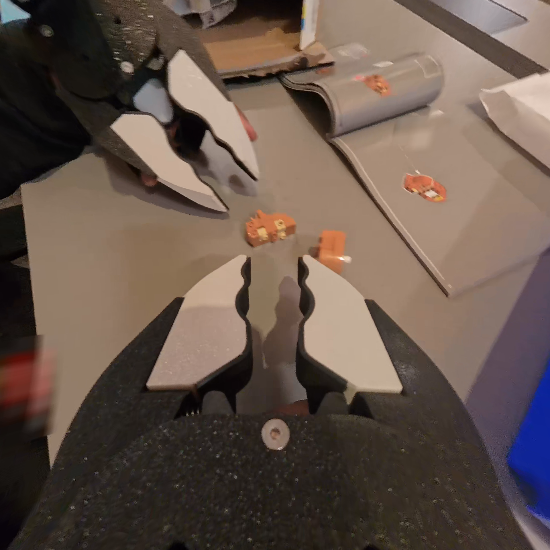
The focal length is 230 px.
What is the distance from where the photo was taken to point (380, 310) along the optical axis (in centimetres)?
8.9

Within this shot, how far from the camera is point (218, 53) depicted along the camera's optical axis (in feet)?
1.030

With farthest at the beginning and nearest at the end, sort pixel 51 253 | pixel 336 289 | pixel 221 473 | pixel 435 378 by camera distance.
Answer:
pixel 51 253 → pixel 336 289 → pixel 435 378 → pixel 221 473

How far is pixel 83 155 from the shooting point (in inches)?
9.60

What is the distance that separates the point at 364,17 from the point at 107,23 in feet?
1.288

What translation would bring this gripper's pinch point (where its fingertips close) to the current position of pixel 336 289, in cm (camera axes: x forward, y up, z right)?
(-4.4, -1.6, 2.7)

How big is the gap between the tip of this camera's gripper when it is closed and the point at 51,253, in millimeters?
200

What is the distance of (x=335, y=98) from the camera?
0.217m

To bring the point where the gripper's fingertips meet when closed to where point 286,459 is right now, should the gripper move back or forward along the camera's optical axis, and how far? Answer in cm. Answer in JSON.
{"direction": "back", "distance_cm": 9.8}

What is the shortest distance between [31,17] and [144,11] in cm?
6.2

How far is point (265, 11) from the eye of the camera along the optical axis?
1.161 feet

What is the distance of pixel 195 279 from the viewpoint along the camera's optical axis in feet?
0.617

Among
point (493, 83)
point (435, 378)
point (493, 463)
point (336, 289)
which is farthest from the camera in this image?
point (493, 83)

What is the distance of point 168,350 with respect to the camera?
0.234 feet

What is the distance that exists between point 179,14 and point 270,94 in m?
0.198

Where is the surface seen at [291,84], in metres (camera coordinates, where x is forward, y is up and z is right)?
(0.271, 0.223, 0.020)

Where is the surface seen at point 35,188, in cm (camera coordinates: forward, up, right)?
(22.7, 8.5, -23.5)

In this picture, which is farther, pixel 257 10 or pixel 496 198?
pixel 257 10

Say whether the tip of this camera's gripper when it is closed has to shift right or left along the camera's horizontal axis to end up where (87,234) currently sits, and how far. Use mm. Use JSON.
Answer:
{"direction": "left", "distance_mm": 167}

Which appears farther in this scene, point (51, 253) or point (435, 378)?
point (51, 253)

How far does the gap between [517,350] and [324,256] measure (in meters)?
0.153

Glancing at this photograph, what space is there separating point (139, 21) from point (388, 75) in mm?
217

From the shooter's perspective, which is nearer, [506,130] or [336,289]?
[336,289]

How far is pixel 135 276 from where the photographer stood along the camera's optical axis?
19.0 cm

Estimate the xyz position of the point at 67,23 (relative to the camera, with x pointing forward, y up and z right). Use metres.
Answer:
(0.137, 0.149, -0.123)

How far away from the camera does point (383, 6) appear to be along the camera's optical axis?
361mm

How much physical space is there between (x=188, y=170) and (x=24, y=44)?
0.519 ft
